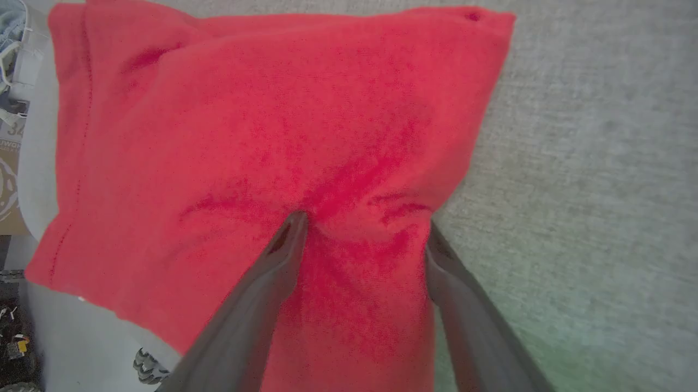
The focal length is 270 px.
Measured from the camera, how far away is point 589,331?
0.077 meters

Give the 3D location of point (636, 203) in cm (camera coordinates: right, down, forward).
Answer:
(7.7, 0.2, 7.0)

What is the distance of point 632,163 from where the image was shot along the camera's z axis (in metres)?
0.071

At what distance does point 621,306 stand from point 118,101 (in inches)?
9.31

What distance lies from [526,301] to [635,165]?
0.160 ft

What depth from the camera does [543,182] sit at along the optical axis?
0.083 metres

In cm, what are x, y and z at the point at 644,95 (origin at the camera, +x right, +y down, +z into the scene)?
(7.9, -2.7, 6.9)

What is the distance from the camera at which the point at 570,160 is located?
0.261 feet

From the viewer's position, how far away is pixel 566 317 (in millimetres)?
80

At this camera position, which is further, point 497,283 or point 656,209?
point 497,283

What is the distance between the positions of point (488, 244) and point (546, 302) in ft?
0.077

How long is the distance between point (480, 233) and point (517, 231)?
0.011 metres

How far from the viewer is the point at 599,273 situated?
0.248 ft

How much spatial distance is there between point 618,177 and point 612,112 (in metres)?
0.018

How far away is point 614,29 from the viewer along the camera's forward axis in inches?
2.85

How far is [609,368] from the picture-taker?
0.074 meters

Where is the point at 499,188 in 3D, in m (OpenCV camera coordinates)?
(0.049, -0.002, 0.089)

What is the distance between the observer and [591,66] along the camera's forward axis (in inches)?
2.99
